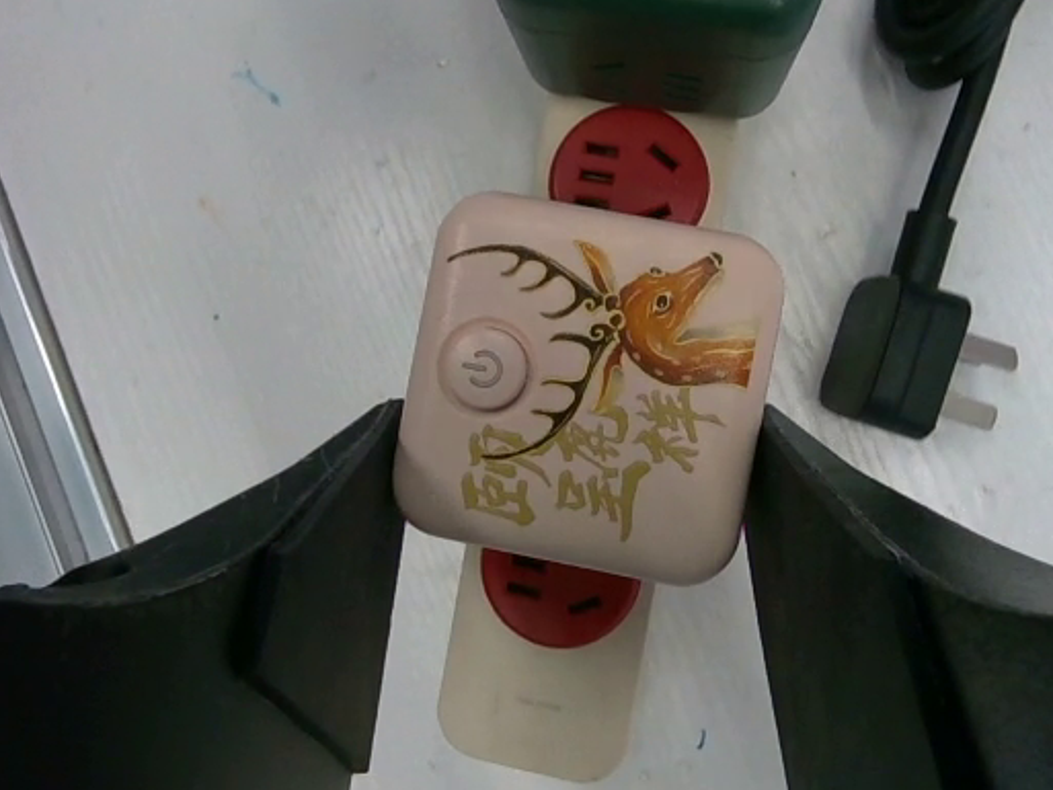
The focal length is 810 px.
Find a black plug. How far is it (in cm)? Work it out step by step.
Position in the image: (902, 339)
Opposite edges: (848, 300), (1015, 355)
Apparent span = sqrt((1015 - 848)**2 + (355 - 300)**2) = 176 px
Actual span ~ 4.1 cm
Depth = focal length * actual span / apparent span = 810 * 4.1 / 176 = 18.9 cm
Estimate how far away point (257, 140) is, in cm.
22.8
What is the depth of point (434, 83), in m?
0.223
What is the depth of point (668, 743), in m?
0.210
